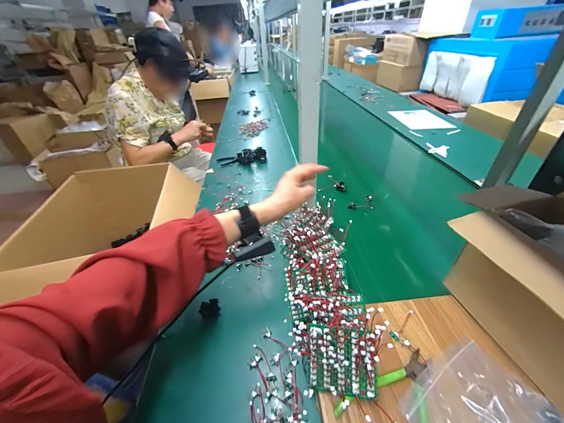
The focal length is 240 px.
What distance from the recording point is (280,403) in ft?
1.103

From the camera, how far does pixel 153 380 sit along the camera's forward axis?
37.2 cm

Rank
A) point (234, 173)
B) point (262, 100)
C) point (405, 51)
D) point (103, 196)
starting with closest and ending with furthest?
1. point (234, 173)
2. point (103, 196)
3. point (262, 100)
4. point (405, 51)

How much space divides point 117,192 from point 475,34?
92.90 inches

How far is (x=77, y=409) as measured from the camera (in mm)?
182

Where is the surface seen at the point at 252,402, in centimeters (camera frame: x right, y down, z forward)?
(-4.1, 26.6, 33.8)

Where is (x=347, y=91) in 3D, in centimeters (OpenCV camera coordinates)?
(48.5, -89.1, 179.9)

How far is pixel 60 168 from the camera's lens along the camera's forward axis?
2.103 meters

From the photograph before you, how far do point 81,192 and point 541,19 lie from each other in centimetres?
261.7

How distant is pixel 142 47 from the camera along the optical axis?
95.6cm

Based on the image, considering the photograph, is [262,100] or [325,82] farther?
[325,82]

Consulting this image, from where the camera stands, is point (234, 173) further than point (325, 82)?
No

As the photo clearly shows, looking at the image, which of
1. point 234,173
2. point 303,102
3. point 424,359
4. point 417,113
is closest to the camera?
point 424,359

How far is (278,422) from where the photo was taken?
12.60 inches

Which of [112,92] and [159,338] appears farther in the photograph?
[112,92]

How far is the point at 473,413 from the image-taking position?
0.274 m

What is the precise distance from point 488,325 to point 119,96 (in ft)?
4.189

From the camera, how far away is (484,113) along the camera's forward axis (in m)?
1.088

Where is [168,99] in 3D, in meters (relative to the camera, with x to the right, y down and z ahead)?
(-0.536, -0.528, 1.147)

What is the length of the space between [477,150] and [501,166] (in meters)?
0.159

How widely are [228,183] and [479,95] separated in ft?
5.722

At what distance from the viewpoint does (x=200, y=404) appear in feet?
1.128

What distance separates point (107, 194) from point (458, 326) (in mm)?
1195
